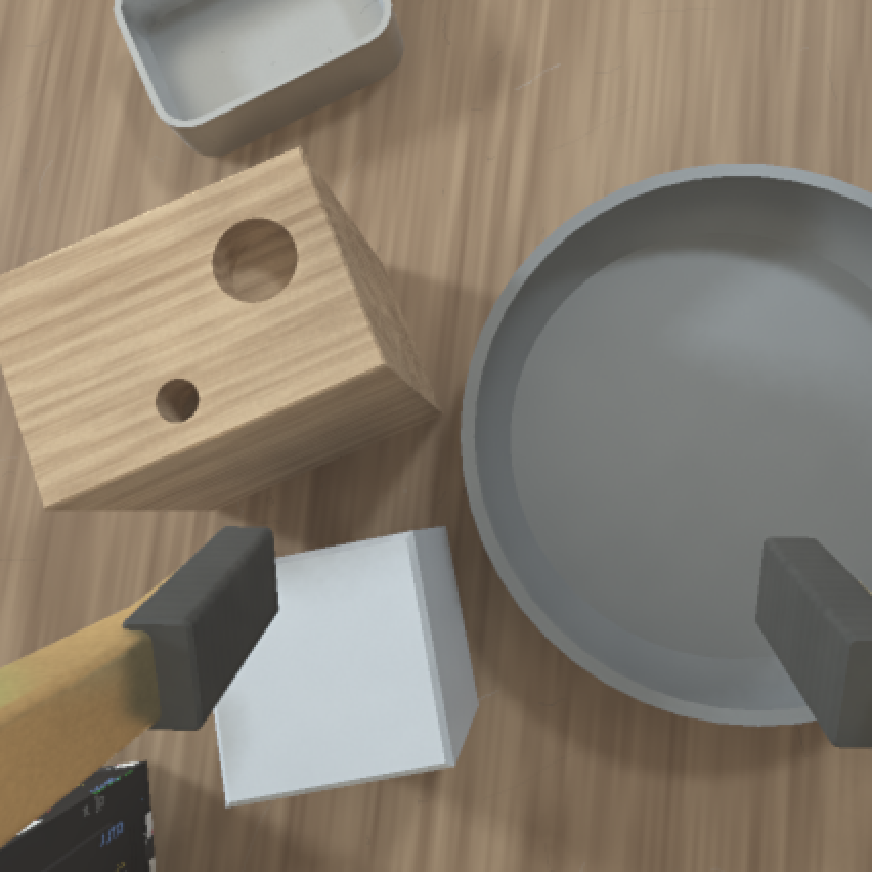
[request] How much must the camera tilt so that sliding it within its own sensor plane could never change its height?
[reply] ~11°
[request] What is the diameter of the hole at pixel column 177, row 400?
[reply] ~0.008 meters
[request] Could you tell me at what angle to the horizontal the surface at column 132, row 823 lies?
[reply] ~90°
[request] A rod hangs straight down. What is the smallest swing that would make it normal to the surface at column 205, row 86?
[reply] ~0°
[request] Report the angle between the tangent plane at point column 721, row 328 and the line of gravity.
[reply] ~90°
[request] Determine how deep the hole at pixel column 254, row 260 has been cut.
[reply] ~0.009 meters
